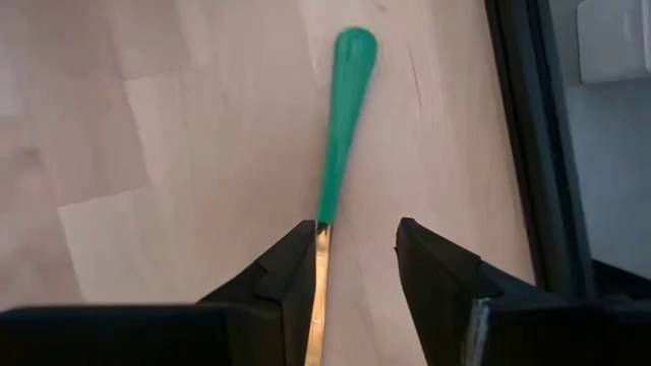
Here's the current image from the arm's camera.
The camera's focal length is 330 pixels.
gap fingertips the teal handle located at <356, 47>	4.4 inches
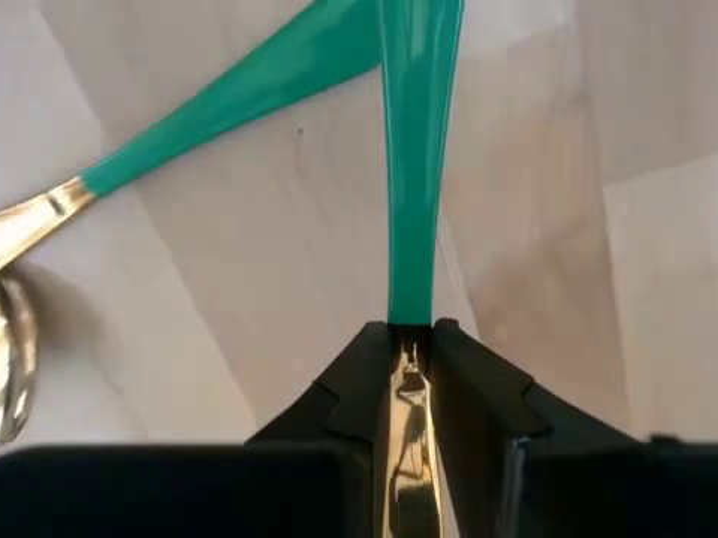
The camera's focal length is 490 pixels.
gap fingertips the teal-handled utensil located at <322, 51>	3.4 inches
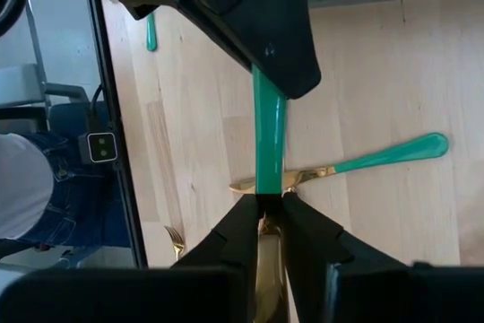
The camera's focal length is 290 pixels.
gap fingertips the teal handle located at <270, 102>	1.6 inches
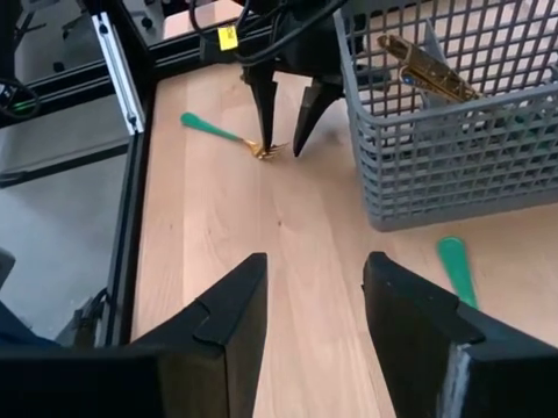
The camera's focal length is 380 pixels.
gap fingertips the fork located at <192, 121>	15.8 inches
